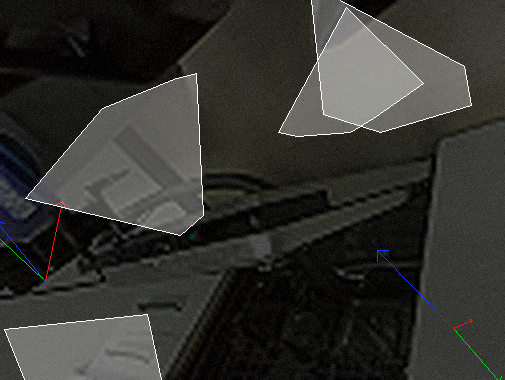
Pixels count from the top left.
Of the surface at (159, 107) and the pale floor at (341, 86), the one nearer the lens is the pale floor at (341, 86).
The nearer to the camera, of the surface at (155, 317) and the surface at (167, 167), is the surface at (155, 317).
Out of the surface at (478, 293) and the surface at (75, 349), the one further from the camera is the surface at (75, 349).
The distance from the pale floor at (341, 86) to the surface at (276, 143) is 0.34 m.
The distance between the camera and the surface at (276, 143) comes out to 1.34 m.
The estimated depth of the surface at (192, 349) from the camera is 1.06 m.
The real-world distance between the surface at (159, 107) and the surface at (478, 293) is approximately 1.24 m.
